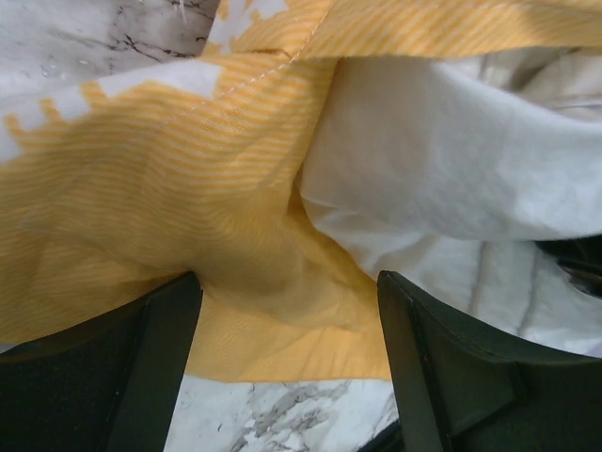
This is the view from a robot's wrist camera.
**The spot at pixel (356,293) — depth? Answer in a sentence.**
The spot at pixel (356,293) sits 23.1 centimetres from the camera.

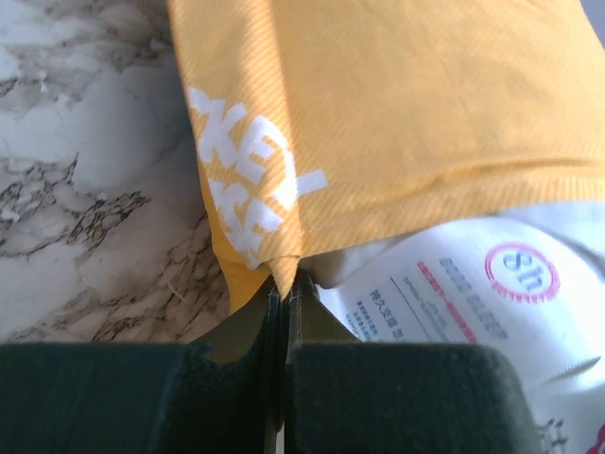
**The spot at pixel (496,137) — depth? Answer in a sentence.**
The spot at pixel (496,137) sits 16.4 centimetres from the camera.

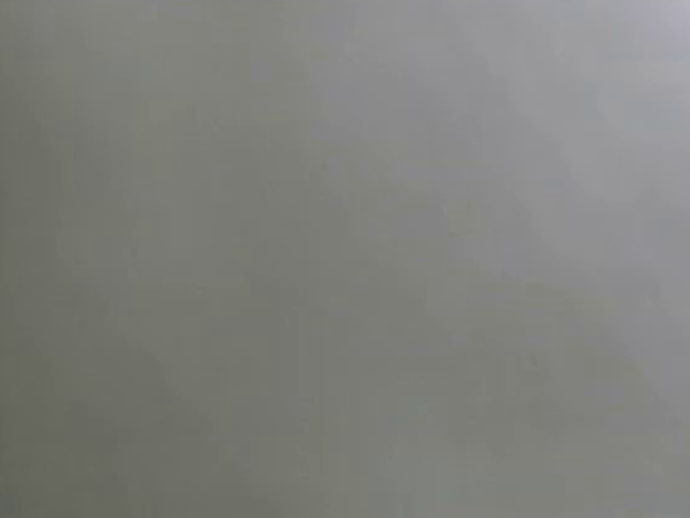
**The spot at pixel (313,477) — depth? Answer in a sentence.**
The spot at pixel (313,477) sits 1.9 centimetres from the camera.

